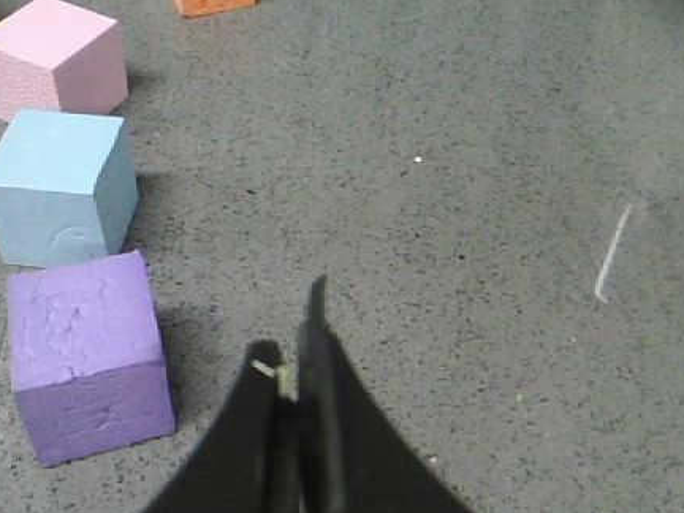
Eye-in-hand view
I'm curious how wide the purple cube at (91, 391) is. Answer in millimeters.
58 mm
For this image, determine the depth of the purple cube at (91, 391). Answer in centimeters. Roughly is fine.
31 cm
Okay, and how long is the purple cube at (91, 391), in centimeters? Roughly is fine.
8 cm
